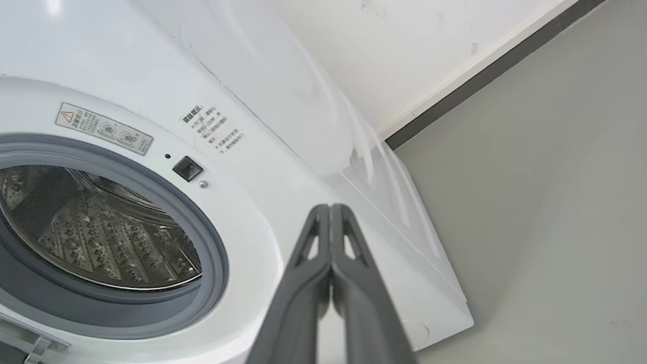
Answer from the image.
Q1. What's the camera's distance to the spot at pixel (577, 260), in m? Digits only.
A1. 0.502

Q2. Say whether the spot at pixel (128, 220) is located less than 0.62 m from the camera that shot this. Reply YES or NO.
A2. NO.

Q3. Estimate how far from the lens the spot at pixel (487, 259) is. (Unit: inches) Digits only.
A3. 23.7

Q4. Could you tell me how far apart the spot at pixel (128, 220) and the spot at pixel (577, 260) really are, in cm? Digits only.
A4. 90.2

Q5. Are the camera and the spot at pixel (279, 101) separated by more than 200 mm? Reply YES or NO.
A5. YES.

